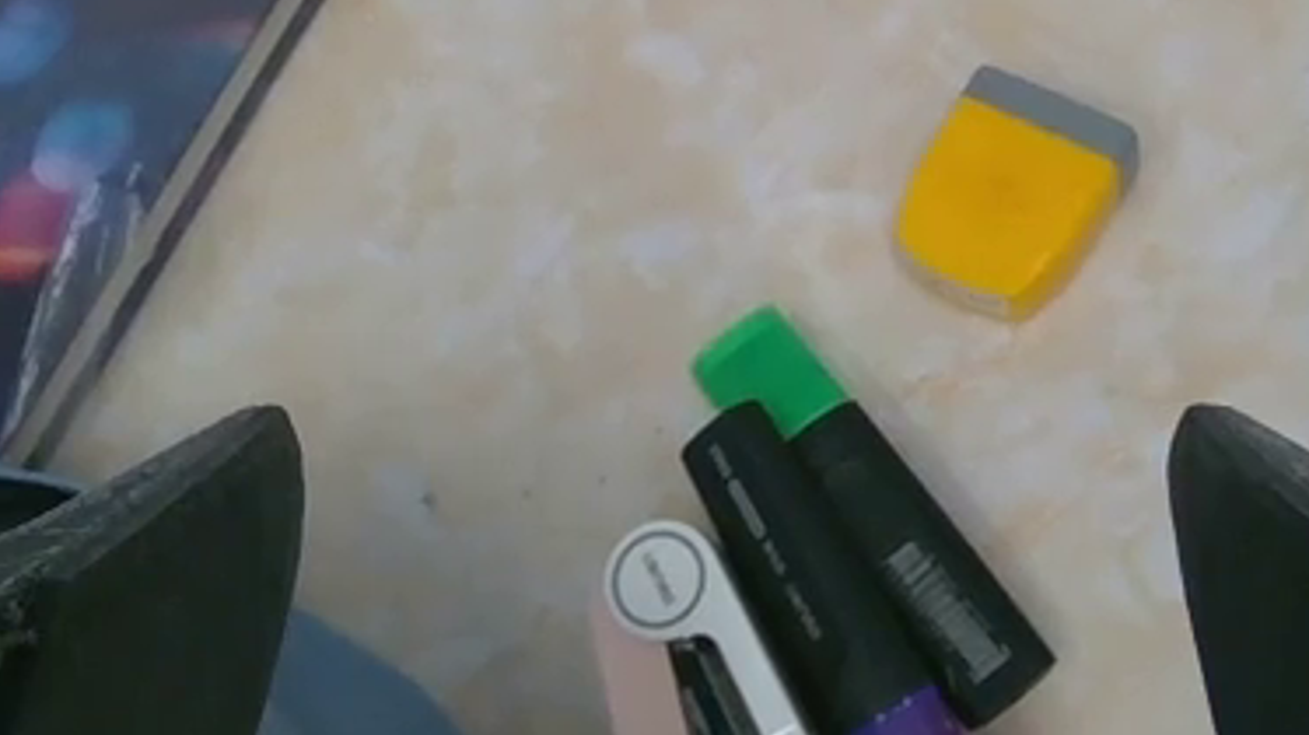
Question: To put the yellow eraser at the image centre by sliding the object itself, should it move left or right?
Answer: left

Question: Suppose the image is cut in two down the middle and only the left piece is saved. Is the yellow eraser in the saved piece?
Answer: no

